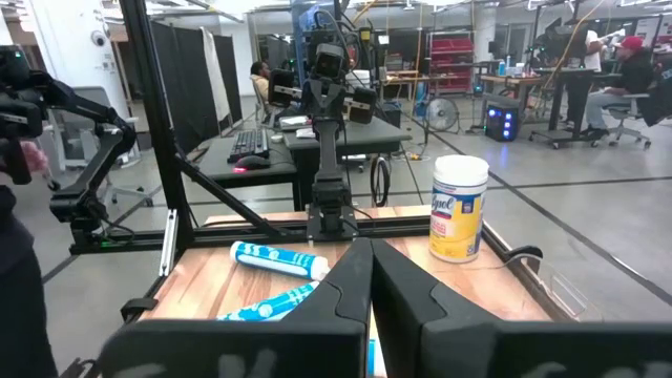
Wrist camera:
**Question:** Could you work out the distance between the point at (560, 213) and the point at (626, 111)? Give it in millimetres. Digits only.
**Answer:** 2525

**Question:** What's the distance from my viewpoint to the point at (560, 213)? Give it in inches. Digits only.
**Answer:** 103.5

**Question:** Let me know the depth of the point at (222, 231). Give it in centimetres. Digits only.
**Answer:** 85.0

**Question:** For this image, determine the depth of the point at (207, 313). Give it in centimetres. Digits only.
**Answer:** 60.4

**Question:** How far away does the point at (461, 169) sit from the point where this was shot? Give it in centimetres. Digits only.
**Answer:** 66.0

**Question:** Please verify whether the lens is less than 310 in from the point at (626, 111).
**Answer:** yes

